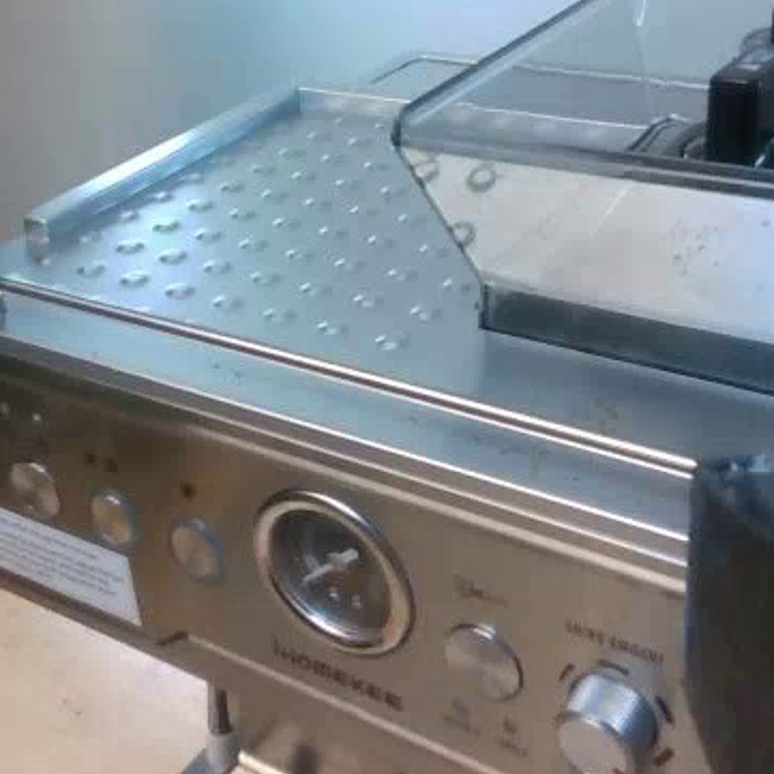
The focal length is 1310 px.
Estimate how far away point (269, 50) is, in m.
1.447
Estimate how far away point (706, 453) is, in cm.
28.1
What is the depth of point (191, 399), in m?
0.332
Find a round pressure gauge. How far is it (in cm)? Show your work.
Location: (324, 556)
Edge pixels: (267, 504), (402, 639)
Span in the image = √((402 - 267)² + (639 - 504)²) = 191 px
Physical span ≈ 4.6 cm
Depth = focal length · physical span / span in the image = 1310 · 4.6 / 191 = 31.5 cm
